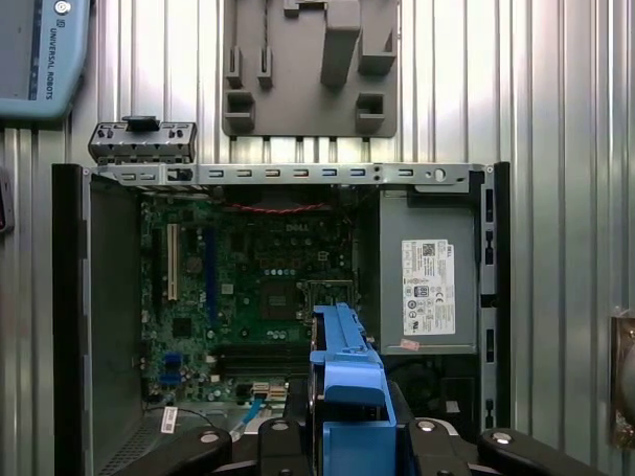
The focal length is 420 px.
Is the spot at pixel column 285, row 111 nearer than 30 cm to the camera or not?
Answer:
no
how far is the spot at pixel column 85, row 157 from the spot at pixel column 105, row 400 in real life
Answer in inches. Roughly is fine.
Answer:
approx. 11 in
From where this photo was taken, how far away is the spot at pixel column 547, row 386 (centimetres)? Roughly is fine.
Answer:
approx. 50 cm
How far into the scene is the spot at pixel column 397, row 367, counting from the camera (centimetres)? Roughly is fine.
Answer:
approx. 48 cm
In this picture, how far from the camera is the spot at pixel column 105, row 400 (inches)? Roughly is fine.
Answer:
approx. 14 in
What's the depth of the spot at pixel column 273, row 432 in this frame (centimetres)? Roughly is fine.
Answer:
approx. 11 cm
